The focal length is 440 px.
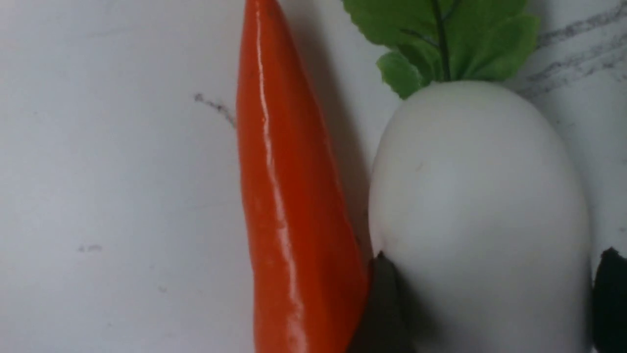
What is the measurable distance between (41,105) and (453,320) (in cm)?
13.6

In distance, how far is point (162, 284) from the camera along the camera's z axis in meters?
0.149

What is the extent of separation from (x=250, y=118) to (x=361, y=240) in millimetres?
56

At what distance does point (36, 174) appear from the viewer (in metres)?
0.143

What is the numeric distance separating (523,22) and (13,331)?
0.187 metres

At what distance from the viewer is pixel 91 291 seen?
148 millimetres

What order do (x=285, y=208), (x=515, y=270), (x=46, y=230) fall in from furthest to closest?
(x=46, y=230) > (x=285, y=208) > (x=515, y=270)

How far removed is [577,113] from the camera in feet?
0.487

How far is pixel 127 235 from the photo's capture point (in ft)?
0.480

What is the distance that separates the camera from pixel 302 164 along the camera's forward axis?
4.84 inches

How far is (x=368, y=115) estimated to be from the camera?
0.474 feet

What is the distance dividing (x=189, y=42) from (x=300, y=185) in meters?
0.059

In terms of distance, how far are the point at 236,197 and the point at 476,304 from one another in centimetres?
8.1

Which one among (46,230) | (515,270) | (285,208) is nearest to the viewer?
(515,270)

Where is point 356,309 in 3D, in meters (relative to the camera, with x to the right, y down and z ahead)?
(0.009, 0.035, 0.125)

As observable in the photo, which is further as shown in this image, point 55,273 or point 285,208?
point 55,273

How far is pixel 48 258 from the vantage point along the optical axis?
0.146m

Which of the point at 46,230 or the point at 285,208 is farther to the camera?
the point at 46,230

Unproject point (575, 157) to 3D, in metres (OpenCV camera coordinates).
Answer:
(0.085, -0.009, 0.151)

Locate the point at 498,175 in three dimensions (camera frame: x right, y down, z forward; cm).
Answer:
(4.0, -0.2, 10.3)

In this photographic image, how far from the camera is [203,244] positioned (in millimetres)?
148

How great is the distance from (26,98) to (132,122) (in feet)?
0.108

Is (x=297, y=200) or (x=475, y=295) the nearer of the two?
(x=475, y=295)
